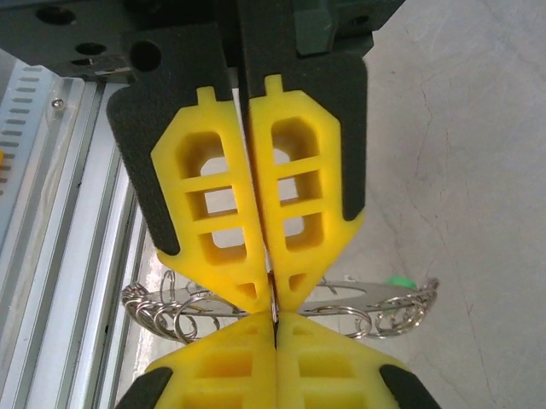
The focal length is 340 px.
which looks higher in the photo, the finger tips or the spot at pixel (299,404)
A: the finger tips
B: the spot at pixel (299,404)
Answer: A: the finger tips
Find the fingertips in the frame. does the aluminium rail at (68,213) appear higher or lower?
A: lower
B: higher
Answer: B: higher
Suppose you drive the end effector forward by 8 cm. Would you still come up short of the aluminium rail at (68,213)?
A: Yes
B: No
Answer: A: Yes
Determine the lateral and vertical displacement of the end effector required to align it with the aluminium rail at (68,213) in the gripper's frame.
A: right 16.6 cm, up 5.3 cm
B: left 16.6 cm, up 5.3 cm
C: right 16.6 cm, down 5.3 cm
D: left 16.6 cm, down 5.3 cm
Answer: D: left 16.6 cm, down 5.3 cm
